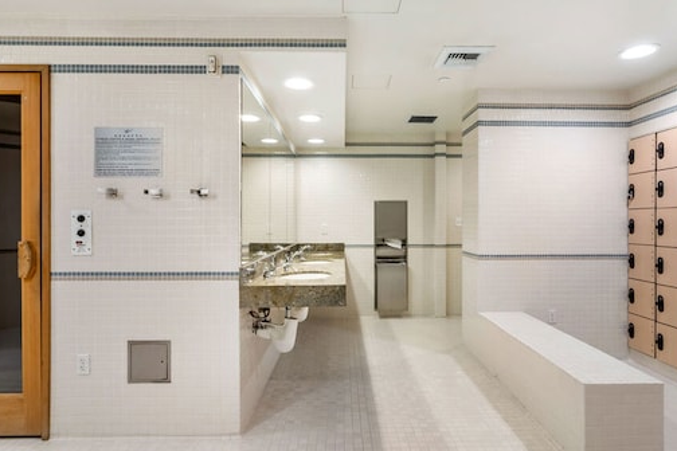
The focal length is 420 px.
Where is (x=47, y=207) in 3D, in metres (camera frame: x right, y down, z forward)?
(-1.76, -0.11, 2.60)

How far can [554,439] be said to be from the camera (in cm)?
248

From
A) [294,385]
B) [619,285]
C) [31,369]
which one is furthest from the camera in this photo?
[619,285]

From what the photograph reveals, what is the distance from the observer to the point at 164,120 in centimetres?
261

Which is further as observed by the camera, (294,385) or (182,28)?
(294,385)

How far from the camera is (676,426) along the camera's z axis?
2.68m

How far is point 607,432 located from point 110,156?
3.23 m

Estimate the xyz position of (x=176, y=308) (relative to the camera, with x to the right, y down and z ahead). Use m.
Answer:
(-0.99, 0.51, 2.60)

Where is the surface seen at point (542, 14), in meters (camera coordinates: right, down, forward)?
(1.25, -1.30, 2.54)

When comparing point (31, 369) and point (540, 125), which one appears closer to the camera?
point (31, 369)

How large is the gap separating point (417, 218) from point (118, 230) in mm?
4110

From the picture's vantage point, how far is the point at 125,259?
2605 millimetres

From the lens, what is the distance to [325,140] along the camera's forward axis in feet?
17.4

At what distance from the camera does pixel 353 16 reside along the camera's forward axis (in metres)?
2.56

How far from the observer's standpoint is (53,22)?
2605 millimetres

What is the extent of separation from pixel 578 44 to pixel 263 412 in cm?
341

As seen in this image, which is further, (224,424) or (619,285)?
(619,285)

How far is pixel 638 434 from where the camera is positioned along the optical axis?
219cm

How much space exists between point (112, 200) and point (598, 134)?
417cm

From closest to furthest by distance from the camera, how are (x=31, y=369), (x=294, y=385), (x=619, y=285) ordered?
(x=31, y=369) < (x=294, y=385) < (x=619, y=285)

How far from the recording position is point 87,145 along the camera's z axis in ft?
8.57

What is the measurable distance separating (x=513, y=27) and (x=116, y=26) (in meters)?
2.52

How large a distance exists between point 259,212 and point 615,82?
11.2 ft
